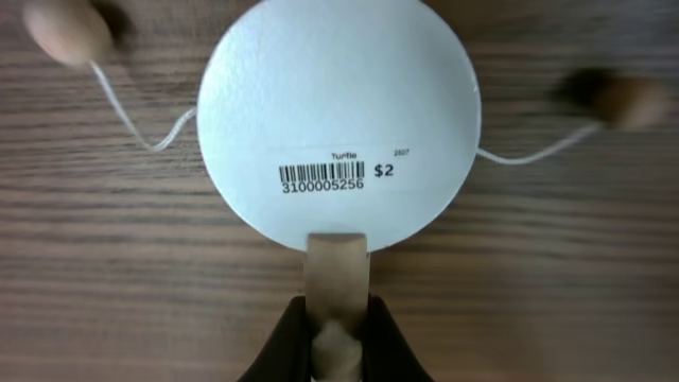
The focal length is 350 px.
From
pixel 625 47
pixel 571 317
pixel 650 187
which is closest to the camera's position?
pixel 625 47

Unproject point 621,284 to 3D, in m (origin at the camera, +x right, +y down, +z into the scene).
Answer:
(0.098, 0.032, 0.118)

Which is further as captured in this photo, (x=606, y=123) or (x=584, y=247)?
(x=584, y=247)

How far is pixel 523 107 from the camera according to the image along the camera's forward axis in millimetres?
80

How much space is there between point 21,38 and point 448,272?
12.2cm

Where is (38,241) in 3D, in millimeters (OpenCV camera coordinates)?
(-89, 15, 100)

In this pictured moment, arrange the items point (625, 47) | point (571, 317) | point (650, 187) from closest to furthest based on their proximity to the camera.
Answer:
point (625, 47) < point (650, 187) < point (571, 317)

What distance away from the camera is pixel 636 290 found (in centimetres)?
12.0

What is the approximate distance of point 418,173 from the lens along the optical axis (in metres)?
0.073

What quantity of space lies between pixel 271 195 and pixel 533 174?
0.068m

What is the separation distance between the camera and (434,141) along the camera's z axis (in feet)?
0.232

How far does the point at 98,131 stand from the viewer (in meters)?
0.081

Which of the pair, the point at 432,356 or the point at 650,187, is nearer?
the point at 650,187

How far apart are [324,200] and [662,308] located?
0.458ft

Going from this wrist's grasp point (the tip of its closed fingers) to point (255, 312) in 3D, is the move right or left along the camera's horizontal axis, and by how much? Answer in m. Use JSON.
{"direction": "left", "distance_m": 0.029}

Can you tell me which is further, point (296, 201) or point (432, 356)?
point (432, 356)

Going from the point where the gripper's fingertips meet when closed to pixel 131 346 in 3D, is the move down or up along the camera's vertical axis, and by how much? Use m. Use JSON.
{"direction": "down", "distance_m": 0.026}

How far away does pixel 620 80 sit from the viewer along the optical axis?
7.6 cm

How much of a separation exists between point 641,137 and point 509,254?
0.046 m

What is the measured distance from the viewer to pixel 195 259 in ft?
0.348

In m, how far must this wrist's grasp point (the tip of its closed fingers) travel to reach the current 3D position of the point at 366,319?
0.017

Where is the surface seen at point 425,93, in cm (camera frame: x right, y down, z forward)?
(1.7, -1.9, 6.7)

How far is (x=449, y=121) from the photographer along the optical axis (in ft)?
0.226

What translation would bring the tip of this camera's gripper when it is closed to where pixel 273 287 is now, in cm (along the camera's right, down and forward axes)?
(-2.1, -0.2, 1.9)

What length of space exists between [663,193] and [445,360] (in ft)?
0.318

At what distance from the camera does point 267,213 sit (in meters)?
0.077

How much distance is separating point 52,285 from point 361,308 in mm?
104
